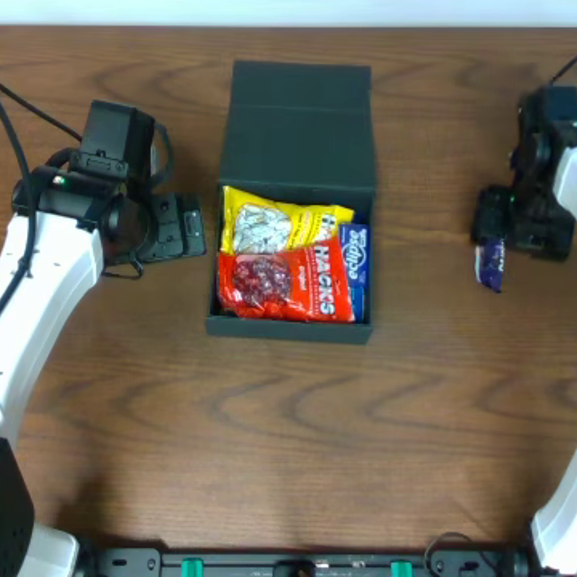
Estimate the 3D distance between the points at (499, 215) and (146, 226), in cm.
41.0
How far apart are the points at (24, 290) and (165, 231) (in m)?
0.254
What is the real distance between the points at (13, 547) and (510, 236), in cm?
61.4
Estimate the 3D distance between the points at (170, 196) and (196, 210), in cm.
3.5
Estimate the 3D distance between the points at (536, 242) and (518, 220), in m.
0.046
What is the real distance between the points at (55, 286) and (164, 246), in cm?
23.4
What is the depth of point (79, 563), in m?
0.696
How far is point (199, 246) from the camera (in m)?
0.749
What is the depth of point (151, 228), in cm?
70.8
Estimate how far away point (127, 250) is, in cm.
68.5
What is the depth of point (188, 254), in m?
0.750
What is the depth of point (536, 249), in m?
0.836
